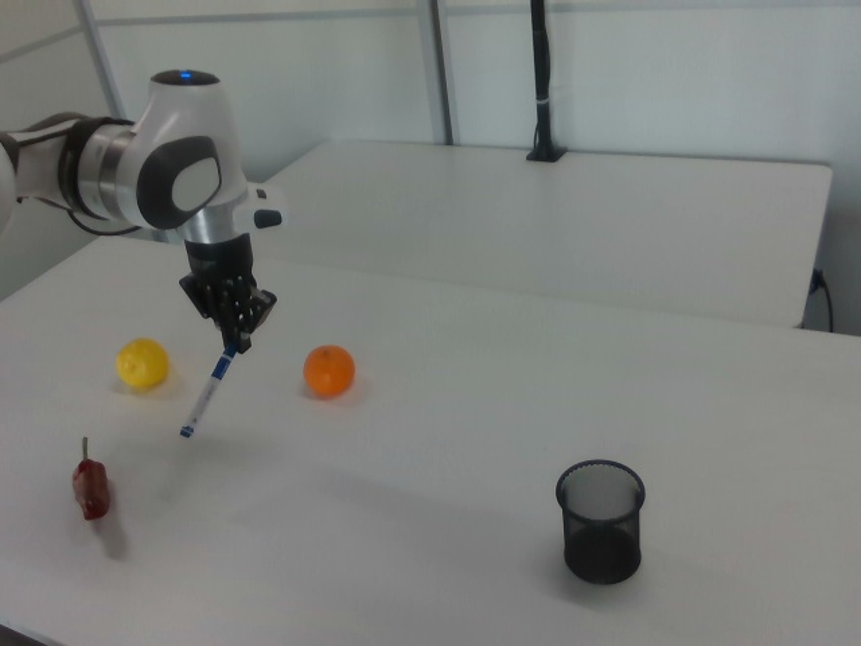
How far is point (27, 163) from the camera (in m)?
0.786
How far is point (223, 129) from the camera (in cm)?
87.4
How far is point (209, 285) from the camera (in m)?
1.004
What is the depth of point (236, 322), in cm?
103.1
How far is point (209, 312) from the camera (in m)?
1.049
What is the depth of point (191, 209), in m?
0.835
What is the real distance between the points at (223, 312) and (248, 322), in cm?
5.4
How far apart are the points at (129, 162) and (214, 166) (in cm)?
9.0
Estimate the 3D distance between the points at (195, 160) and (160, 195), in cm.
5.2
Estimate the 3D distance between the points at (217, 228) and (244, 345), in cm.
19.2
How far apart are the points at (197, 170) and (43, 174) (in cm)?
14.9
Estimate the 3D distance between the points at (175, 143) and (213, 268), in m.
0.183
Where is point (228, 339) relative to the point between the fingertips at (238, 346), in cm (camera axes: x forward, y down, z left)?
-1.0, -0.9, 1.2
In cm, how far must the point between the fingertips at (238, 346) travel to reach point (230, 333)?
2.2
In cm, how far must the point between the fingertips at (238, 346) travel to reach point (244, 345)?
2.2
